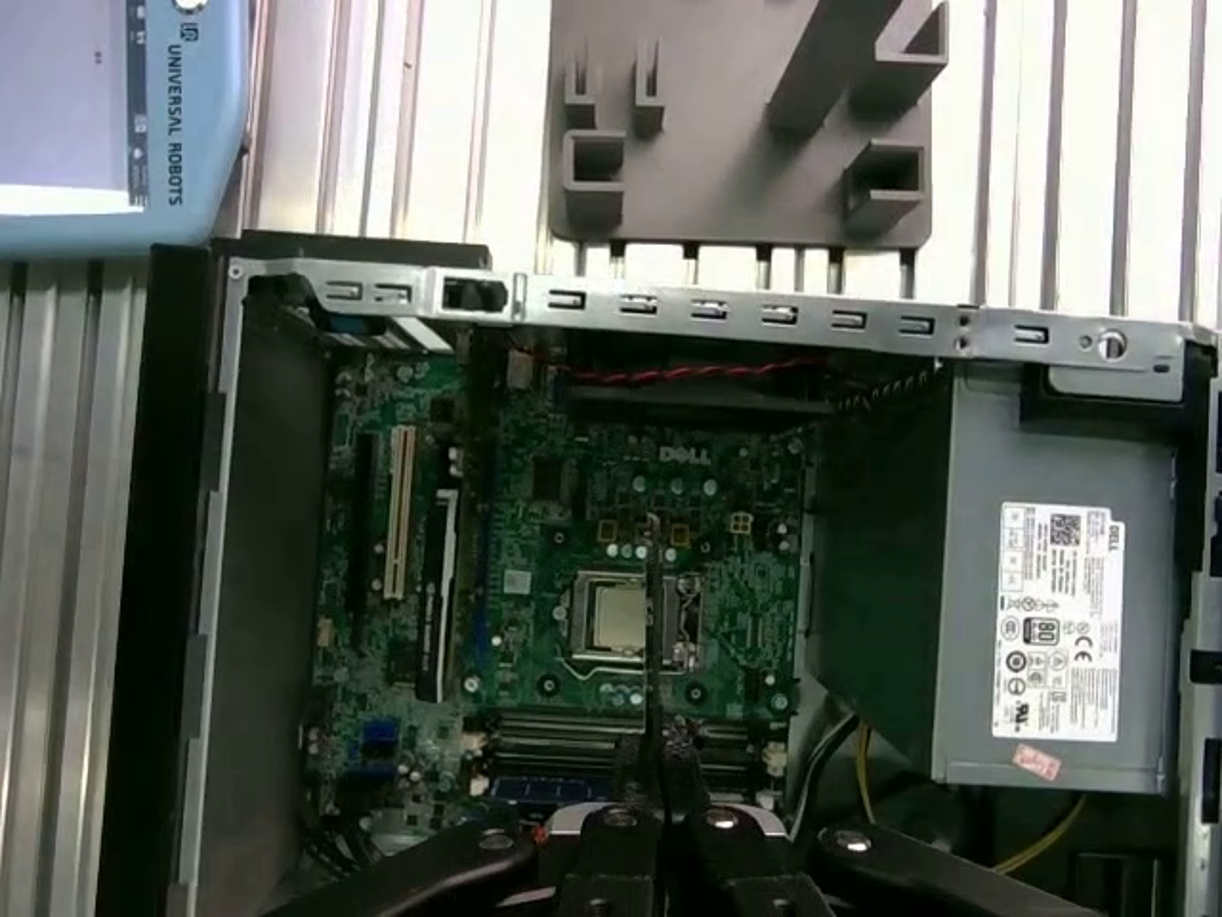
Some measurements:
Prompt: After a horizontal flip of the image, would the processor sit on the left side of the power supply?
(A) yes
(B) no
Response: B

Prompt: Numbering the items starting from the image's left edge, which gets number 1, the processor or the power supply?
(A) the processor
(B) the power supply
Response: A

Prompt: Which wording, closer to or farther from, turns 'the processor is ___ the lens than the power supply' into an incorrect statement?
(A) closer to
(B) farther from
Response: A

